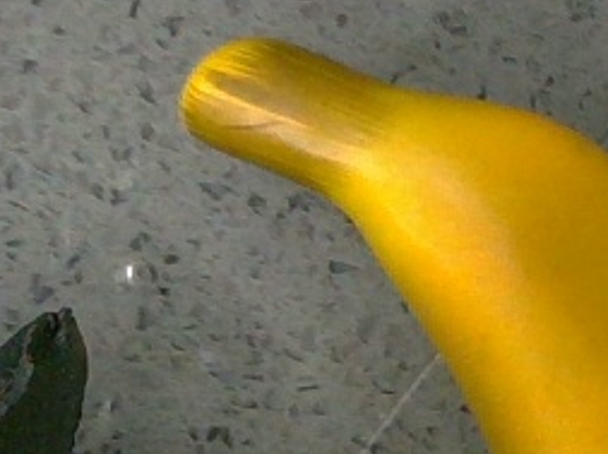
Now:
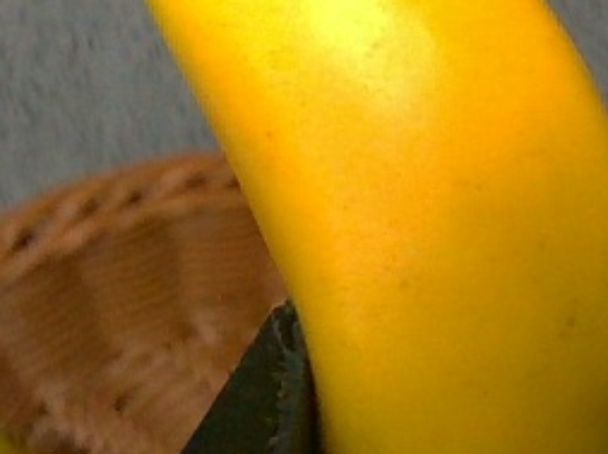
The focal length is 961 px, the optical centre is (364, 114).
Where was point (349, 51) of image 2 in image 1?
moved
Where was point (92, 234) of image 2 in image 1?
out of view
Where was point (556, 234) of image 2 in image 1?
moved
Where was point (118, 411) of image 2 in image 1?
out of view
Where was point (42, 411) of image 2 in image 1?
out of view
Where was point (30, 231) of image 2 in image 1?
out of view
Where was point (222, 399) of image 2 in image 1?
on the gripper
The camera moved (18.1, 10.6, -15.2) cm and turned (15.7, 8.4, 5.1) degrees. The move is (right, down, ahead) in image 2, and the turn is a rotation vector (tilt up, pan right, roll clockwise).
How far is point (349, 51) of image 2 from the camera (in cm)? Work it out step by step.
Match in image 1: it moved, so can't triangulate
Depth ≈ 8.2 cm
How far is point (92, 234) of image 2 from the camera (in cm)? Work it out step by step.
Match in image 1: out of view, so can't triangulate
Depth ≈ 22.5 cm
